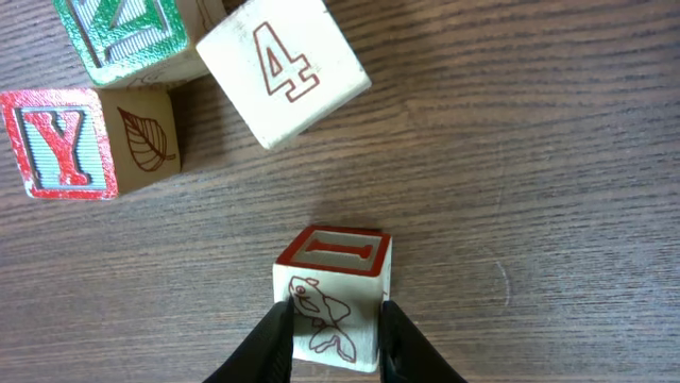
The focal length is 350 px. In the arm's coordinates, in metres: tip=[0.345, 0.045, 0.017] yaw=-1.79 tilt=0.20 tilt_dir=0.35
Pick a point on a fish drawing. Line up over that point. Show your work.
Fish drawing: at (320, 307)
Going straight down, the gripper lands at: (336, 317)
Gap right in the picture ~ -0.005 m
Gap up in the picture ~ 0.003 m
Picture right, in the arm's axes = (cos(yaw), sin(yaw)) = (cos(-1.79), sin(-1.79)) = (-0.217, -0.976)
Picture up, in the arm's axes = (-sin(yaw), cos(yaw)) = (0.976, -0.217)
Move = gap right * picture right + gap up * picture up = -0.005 * (-0.217, -0.976) + 0.003 * (0.976, -0.217) = (0.004, 0.004) m
New position = tip + move = (0.345, 0.045) + (0.004, 0.004) = (0.349, 0.049) m
Distance to move = sqrt(0.004**2 + 0.004**2) = 0.006 m
Lined up before moving (within 0.02 m)? 0.006 < 0.02, so yes
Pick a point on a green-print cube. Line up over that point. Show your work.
Green-print cube: at (135, 36)
Going straight down, the gripper lands at: (336, 317)
Gap right in the picture ~ -0.049 m
Gap up in the picture ~ 0.073 m
Picture right, in the arm's axes = (cos(yaw), sin(yaw)) = (cos(-1.79), sin(-1.79)) = (-0.217, -0.976)
Picture up, in the arm's axes = (-sin(yaw), cos(yaw)) = (0.976, -0.217)
Move = gap right * picture right + gap up * picture up = -0.049 * (-0.217, -0.976) + 0.073 * (0.976, -0.217) = (0.082, 0.032) m
New position = tip + move = (0.345, 0.045) + (0.082, 0.032) = (0.427, 0.077) m
Distance to move = sqrt(0.082**2 + 0.032**2) = 0.088 m
Lined up before moving (within 0.02 m)? 0.088 >= 0.02, so no
